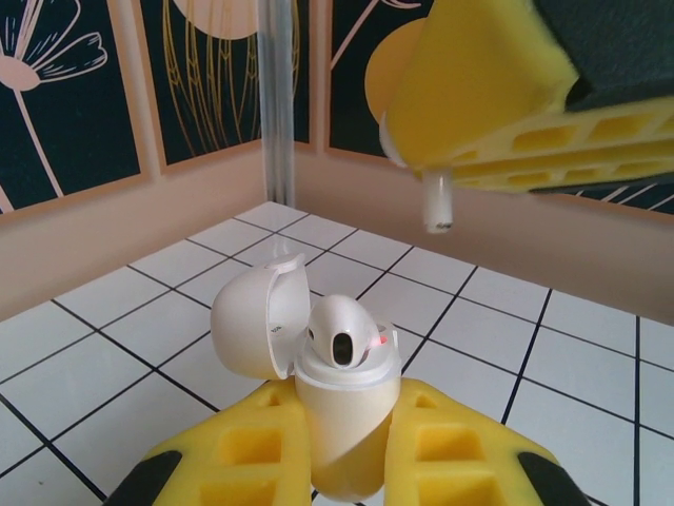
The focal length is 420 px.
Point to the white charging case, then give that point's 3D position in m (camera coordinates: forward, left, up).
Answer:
(339,422), at (0.075, -0.001, -0.030)

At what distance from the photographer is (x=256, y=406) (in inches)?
3.02

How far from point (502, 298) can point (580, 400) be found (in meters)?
0.164

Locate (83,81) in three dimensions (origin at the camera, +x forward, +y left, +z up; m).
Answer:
(0.474, 0.289, 0.200)

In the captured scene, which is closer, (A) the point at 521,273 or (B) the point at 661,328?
(B) the point at 661,328

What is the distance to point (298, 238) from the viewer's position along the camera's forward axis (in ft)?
2.154

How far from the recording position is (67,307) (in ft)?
1.589

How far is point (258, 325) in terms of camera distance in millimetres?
74

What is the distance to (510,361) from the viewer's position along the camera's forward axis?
431 mm

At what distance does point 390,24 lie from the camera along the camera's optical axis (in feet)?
1.964

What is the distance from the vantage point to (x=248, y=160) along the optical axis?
74.1 centimetres

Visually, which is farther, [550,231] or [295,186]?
[295,186]

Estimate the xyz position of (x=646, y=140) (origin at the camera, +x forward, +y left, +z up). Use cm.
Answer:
(7.6, -5.7, 2.1)

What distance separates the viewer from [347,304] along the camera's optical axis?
8.1 cm

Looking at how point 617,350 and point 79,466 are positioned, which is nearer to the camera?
point 79,466

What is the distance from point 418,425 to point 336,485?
2.3 centimetres

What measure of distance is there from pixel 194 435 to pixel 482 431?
4.7 cm

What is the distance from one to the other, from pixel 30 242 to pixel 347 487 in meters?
0.530

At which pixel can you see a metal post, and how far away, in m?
(276, 105), 0.732 m
